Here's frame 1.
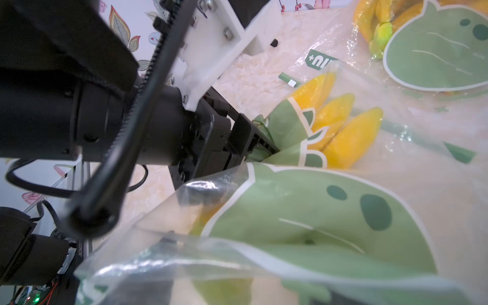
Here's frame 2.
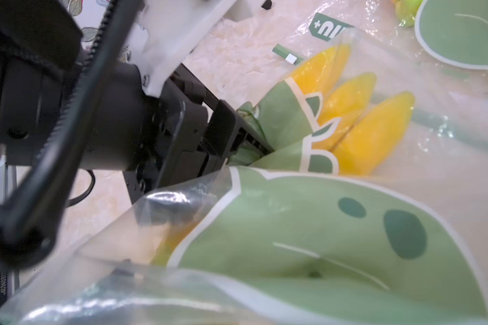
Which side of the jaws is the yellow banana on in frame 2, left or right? right
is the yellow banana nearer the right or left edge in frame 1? right
